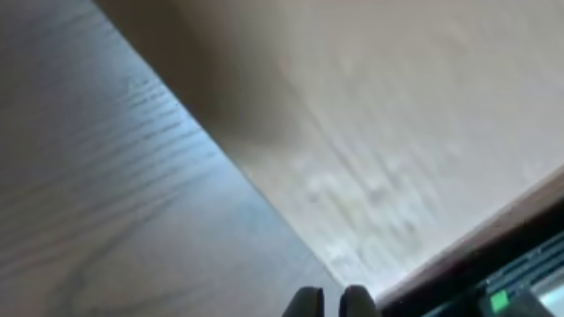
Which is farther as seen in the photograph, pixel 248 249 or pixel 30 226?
pixel 248 249

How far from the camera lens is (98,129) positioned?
222 mm

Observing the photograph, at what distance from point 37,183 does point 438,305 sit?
0.964 ft

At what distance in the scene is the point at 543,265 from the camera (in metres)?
0.398

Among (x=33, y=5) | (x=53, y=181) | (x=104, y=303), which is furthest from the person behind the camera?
(x=104, y=303)

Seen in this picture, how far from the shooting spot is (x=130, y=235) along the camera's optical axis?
256 mm

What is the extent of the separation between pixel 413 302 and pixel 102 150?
25.6cm

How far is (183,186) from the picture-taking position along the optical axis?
251mm

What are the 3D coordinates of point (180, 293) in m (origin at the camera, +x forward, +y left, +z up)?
(0.287, 0.055, -0.074)

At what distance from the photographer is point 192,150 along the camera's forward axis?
24.3 cm

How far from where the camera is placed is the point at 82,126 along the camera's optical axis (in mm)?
220

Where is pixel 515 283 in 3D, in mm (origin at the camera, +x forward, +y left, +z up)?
(398, -191, -103)

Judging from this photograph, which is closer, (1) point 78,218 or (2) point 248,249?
(1) point 78,218

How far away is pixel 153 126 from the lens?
0.230 metres

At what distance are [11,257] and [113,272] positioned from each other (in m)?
0.046

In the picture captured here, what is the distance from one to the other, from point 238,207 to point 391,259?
0.455 ft

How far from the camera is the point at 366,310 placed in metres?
0.081

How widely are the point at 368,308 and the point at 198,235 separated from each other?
0.198m

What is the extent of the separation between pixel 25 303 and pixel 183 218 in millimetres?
84

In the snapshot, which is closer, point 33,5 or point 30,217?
point 33,5

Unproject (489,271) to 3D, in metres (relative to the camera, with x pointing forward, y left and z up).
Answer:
(0.383, -0.163, -0.088)

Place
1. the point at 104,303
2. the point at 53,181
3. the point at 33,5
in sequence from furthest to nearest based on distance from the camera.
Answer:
the point at 104,303 > the point at 53,181 > the point at 33,5

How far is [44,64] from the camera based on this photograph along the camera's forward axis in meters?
0.202
